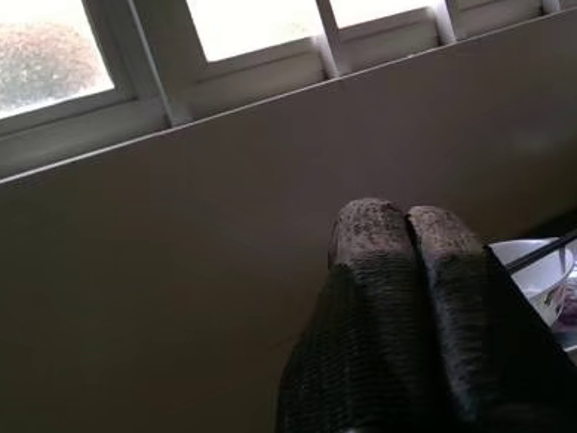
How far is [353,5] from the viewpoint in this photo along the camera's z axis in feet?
2.287

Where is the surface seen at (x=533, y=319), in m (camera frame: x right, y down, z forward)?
(0.029, 0.012, 0.070)

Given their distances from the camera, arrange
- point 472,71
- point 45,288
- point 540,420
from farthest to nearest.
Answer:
point 472,71, point 45,288, point 540,420

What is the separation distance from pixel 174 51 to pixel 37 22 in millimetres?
119

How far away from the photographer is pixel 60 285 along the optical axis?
52.6cm

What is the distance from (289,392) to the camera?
0.070m

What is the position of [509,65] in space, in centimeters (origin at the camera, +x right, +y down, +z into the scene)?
(25.8, -17.6, 68.0)

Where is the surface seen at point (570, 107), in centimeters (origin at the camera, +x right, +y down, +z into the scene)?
(35.2, -13.6, 72.2)

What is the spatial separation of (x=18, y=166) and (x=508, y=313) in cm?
57.2

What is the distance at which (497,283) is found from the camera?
7.3cm

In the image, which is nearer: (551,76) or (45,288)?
(45,288)

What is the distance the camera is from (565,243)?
1.548ft

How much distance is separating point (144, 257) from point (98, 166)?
3.36 inches

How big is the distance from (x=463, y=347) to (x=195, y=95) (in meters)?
0.582

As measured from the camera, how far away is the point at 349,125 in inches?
23.88

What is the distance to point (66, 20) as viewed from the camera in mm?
590

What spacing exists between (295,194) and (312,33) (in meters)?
0.200

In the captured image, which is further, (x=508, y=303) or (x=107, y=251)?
(x=107, y=251)

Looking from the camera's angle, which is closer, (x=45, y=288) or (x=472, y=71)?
(x=45, y=288)

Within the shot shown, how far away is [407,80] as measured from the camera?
2.060ft

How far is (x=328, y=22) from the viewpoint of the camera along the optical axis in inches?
25.56

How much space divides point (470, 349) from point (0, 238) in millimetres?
498

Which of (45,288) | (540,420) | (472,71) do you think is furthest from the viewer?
(472,71)
